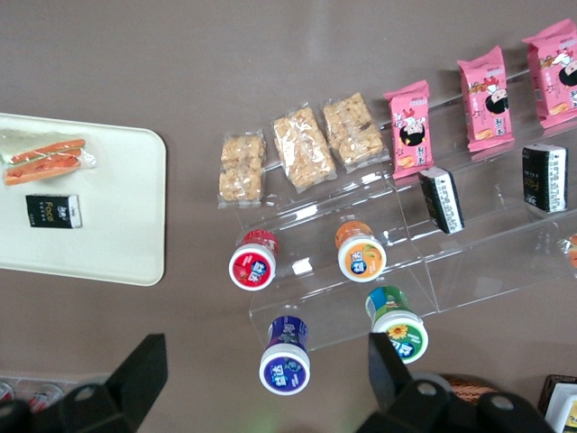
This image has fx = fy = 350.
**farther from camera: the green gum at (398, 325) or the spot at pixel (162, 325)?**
Of the green gum at (398, 325) and the spot at pixel (162, 325), the one sitting further away is the spot at pixel (162, 325).

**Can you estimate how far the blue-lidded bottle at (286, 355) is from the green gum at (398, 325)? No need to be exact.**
The green gum at (398, 325) and the blue-lidded bottle at (286, 355) sit about 5 in from each other.

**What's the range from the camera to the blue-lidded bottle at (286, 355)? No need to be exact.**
The blue-lidded bottle at (286, 355) is at a depth of 14 in.

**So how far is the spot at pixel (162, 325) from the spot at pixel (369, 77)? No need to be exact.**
Measured in 3D, the distance from the spot at pixel (162, 325) to the spot at pixel (369, 77) is 21 in.

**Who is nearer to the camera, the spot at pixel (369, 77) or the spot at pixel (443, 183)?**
Of the spot at pixel (369, 77) and the spot at pixel (443, 183), the shallower in depth is the spot at pixel (443, 183).

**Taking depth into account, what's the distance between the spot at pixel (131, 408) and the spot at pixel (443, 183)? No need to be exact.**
As the crow flies, the spot at pixel (131, 408) to the spot at pixel (443, 183) is 15 in.

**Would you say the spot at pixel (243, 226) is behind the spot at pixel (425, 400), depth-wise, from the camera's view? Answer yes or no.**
Yes

